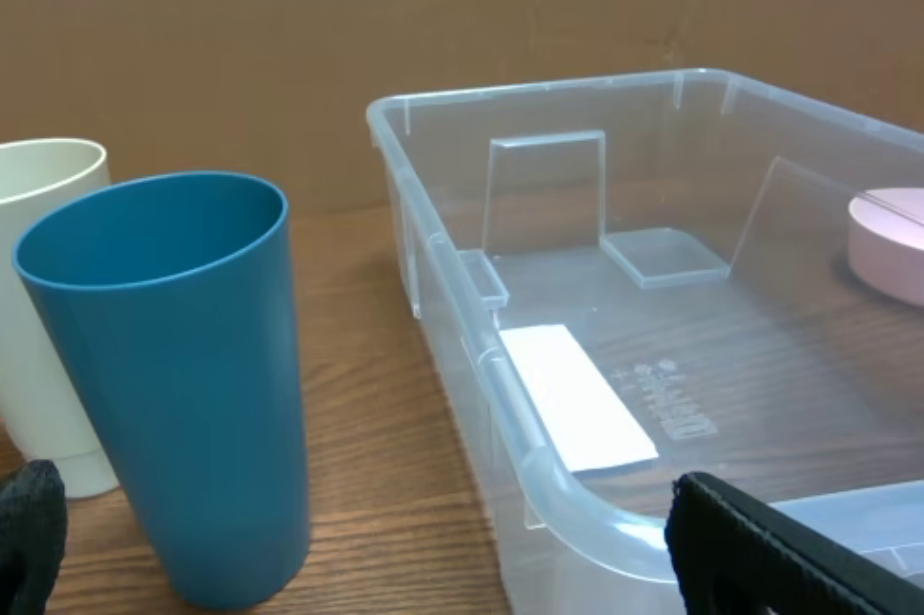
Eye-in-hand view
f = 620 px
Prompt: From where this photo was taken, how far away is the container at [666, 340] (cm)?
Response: 39.9 cm

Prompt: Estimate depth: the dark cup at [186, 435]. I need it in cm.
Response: 20.1 cm

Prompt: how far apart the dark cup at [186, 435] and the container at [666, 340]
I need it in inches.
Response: 12.6 in

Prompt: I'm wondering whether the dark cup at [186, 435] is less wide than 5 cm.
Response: no

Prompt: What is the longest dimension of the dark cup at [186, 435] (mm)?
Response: 175 mm

